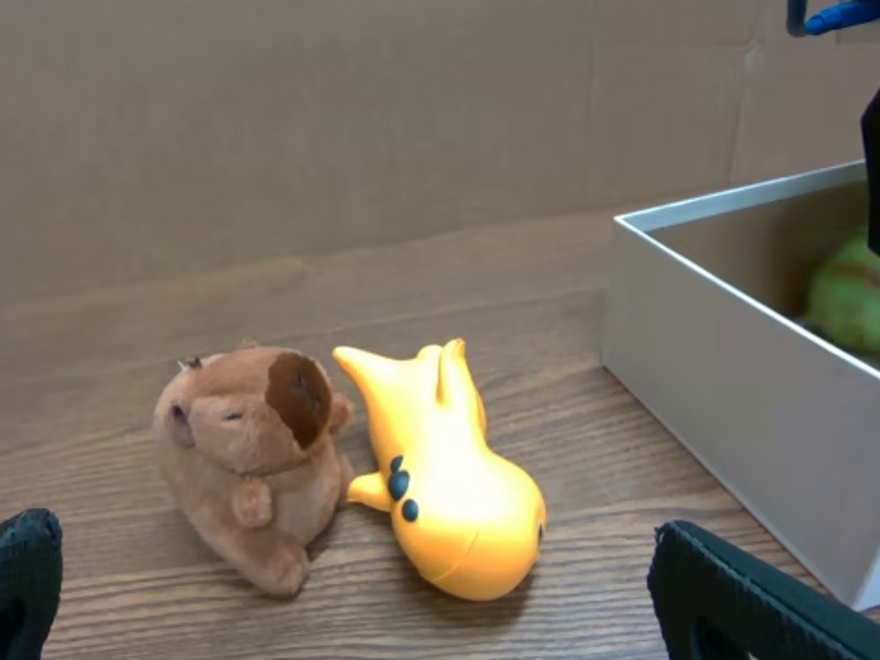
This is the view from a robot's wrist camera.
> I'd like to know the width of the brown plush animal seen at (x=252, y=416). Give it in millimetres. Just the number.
98
